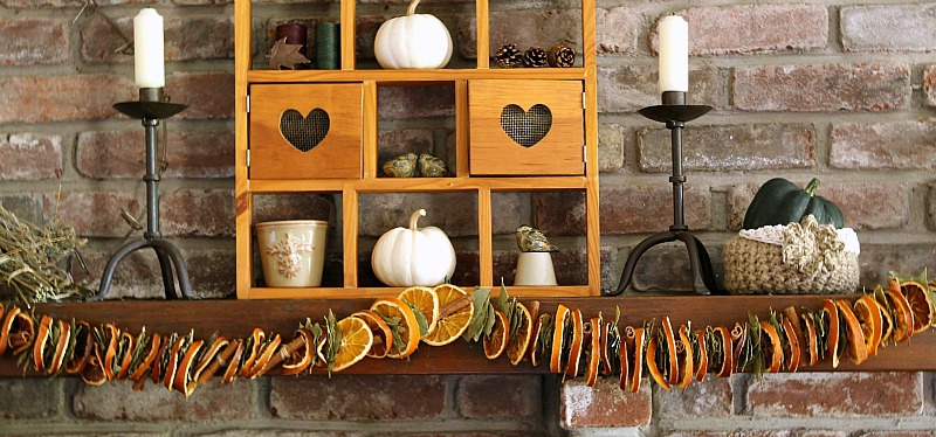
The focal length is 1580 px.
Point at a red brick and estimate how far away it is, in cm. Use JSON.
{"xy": [838, 396], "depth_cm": 191.1}
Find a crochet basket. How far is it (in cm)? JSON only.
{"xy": [791, 270], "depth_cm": 173.9}
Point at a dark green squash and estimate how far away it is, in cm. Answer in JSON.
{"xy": [790, 205], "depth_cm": 177.9}
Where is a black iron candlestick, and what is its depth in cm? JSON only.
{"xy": [151, 235], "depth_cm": 183.1}
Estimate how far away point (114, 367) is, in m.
1.735
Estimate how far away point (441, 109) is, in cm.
194.5
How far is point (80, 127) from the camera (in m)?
1.964
